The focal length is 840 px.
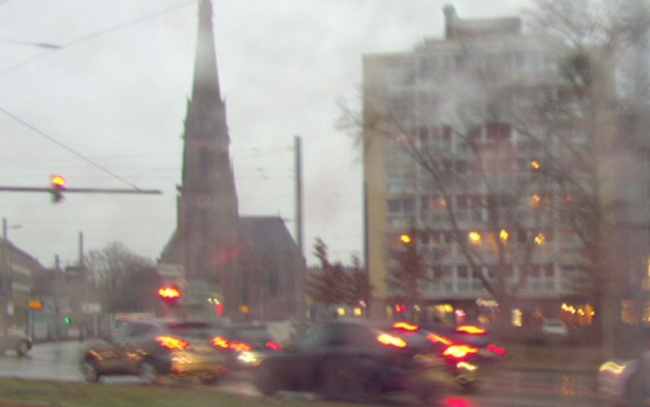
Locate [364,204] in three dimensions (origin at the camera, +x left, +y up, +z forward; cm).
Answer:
(-337, -11, 6945)

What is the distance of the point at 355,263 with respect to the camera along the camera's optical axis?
55263mm

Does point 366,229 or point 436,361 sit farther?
point 366,229

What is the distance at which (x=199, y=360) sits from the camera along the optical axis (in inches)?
755

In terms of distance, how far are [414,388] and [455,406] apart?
1206mm

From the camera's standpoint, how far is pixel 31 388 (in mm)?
19587

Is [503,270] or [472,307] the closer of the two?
[503,270]

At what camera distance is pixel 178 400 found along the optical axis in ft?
50.9

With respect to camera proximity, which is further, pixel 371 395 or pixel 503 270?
pixel 503 270

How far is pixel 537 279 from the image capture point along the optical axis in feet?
210

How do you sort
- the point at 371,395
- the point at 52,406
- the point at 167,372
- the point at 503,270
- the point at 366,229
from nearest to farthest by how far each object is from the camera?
the point at 371,395, the point at 52,406, the point at 167,372, the point at 503,270, the point at 366,229

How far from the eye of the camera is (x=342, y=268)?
154 feet

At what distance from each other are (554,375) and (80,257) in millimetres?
56810

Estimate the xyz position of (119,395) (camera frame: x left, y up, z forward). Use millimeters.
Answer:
(4045, -3731, 16988)

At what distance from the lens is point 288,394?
14995 mm

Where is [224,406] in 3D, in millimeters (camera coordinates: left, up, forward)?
(1675, -3313, 14099)

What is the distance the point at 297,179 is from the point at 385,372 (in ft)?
92.5

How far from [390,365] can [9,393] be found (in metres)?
9.02

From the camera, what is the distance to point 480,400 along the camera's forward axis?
15.6m

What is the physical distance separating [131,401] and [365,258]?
4255cm

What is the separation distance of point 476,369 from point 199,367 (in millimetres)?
6229

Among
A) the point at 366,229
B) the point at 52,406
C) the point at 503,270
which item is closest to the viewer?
the point at 52,406

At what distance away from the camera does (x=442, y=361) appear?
1425 cm
